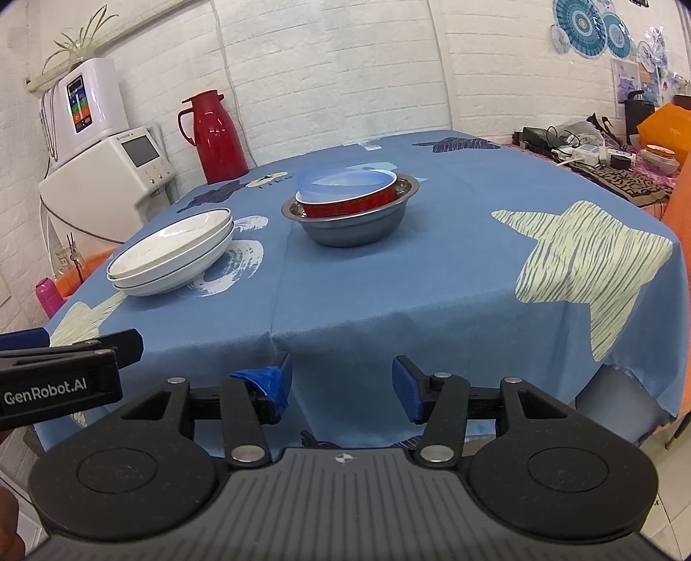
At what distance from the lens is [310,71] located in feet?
2.758

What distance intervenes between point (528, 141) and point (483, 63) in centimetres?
30.7

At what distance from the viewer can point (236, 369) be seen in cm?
23.2

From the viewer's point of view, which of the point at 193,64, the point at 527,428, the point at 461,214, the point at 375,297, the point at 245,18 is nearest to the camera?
the point at 527,428

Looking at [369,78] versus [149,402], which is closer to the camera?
[149,402]

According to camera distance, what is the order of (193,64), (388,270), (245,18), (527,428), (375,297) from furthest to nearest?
(193,64), (245,18), (388,270), (375,297), (527,428)

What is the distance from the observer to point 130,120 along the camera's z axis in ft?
2.753

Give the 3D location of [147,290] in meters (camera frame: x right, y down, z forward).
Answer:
(-0.209, 0.010, 0.294)

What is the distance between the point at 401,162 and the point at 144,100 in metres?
0.915

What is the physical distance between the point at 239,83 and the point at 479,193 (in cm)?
85.4

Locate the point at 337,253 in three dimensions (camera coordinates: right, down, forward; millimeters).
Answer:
(-8, -28, 314)

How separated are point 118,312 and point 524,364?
0.431 metres

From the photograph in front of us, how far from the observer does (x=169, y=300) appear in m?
0.307

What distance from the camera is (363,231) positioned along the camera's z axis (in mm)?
297

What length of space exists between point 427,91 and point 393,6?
32.0 centimetres

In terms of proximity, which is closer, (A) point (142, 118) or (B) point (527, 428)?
(B) point (527, 428)

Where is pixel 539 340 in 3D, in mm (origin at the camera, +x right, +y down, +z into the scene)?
(160, 49, 228)

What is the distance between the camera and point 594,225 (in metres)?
0.260

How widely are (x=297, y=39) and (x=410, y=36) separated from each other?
1.161 feet

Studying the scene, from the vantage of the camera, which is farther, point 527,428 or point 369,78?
point 369,78

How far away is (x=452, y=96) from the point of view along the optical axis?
88.7cm

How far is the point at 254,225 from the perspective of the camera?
44.7cm

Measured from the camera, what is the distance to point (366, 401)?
24.5 cm
